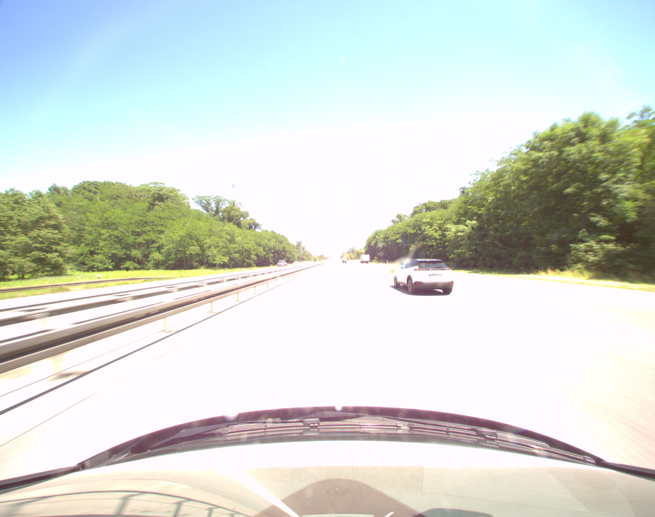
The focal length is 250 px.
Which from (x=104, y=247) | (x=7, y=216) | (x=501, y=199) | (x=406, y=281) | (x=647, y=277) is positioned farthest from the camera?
(x=104, y=247)

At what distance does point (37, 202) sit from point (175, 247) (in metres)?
21.7

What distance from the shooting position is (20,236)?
121 ft

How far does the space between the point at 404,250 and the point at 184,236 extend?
5793 centimetres

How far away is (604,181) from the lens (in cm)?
1812

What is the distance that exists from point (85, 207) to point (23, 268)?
1370 inches

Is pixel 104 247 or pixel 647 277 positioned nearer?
pixel 647 277

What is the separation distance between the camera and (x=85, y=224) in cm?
6058

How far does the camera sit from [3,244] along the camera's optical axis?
35.7 m

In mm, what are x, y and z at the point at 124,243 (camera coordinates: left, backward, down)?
(52188, -61627, -3278)

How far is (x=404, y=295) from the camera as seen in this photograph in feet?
33.2

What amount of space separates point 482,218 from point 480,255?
5690 mm

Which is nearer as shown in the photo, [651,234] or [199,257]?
[651,234]

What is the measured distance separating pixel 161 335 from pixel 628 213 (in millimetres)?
29148

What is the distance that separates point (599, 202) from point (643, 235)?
5318 millimetres

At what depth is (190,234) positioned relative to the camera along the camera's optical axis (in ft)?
192

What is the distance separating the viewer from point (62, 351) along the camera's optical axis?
118 inches

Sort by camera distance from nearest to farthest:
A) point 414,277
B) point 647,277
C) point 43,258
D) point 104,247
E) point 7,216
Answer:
point 414,277, point 647,277, point 7,216, point 43,258, point 104,247

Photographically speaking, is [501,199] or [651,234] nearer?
[651,234]

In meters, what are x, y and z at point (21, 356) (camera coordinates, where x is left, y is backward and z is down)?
(3.29, -2.60, 1.04)

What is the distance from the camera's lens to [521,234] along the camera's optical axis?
1005 inches

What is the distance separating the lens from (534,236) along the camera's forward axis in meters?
21.9

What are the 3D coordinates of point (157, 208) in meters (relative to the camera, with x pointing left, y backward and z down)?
(51.23, -71.99, -14.20)
